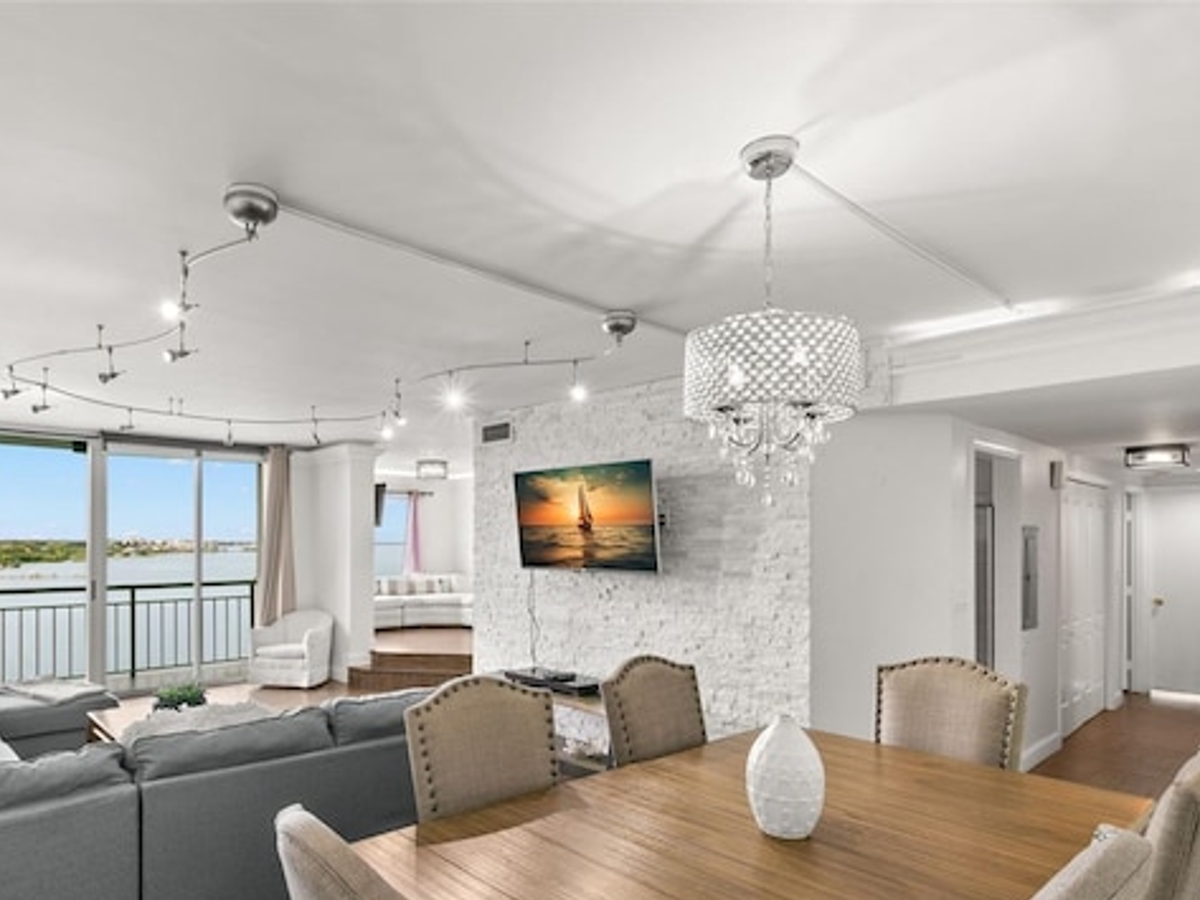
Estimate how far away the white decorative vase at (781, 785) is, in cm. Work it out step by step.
Edges: (786, 714), (786, 841)
Actual size: about 31.3 cm
Size in pixels = 841 - 714 = 127 px
Focal length: about 740 px
Depth = focal length * actual size / size in pixels = 740 * 31.3 / 127 = 182.4 cm
